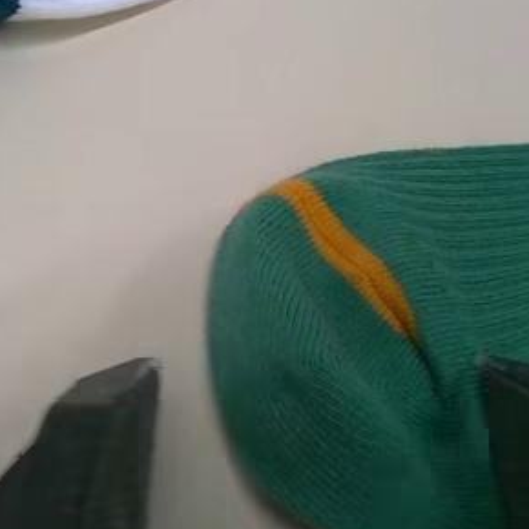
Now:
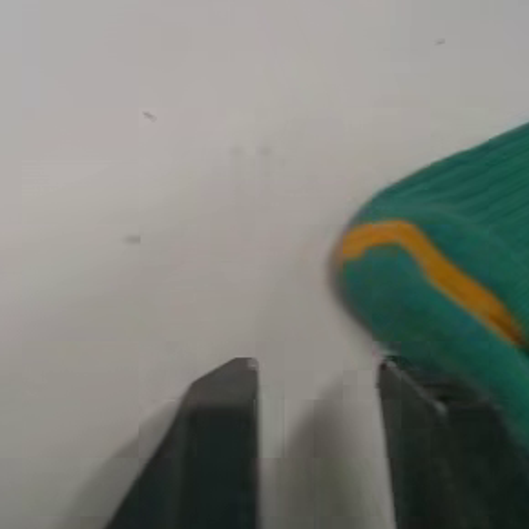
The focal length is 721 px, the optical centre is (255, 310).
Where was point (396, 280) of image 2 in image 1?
moved
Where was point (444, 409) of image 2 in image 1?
on the gripper
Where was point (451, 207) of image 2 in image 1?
moved
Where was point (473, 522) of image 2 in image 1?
on the gripper
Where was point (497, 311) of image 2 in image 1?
moved
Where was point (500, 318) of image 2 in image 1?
moved
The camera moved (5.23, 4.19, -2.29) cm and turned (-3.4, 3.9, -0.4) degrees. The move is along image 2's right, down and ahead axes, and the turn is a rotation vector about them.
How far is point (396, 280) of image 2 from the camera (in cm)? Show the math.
Same point in image 1: it moved, so can't triangulate
Estimated depth: about 11.3 cm
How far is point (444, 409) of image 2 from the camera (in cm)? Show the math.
Same point in image 1: it moves with the camera, so can't triangulate
Estimated depth: about 7.5 cm
